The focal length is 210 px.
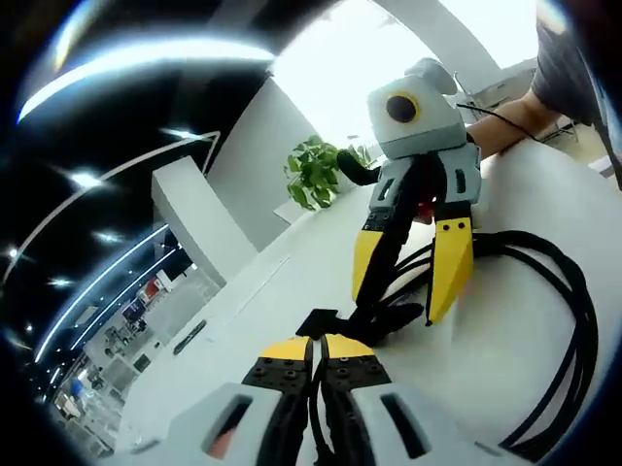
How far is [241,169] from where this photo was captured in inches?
127.21

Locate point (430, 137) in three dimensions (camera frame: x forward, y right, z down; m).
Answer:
(0.127, 0.086, -0.076)

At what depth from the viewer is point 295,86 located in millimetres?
2130

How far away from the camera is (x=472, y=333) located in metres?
0.078

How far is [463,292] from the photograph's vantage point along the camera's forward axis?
10.7 centimetres

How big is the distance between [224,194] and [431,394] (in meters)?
4.279

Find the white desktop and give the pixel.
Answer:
(243, 291)

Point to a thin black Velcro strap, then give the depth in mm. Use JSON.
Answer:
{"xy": [317, 323], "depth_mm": 182}

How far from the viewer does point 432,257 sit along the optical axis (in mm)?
93

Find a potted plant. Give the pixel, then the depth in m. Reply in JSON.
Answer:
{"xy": [316, 174], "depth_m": 0.844}

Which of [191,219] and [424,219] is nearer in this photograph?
[424,219]

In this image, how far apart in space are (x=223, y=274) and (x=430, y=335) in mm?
2756

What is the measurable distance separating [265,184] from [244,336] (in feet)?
10.231

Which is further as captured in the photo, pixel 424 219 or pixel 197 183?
pixel 197 183

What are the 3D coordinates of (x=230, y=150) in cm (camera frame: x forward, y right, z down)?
(314.8, -153.4, -150.8)

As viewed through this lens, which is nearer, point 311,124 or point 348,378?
point 348,378

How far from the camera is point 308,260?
40.5 cm

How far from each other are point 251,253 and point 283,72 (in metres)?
2.642

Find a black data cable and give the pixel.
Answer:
(582,322)

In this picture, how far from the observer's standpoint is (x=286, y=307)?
0.904 ft

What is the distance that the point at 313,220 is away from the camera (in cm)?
84.8
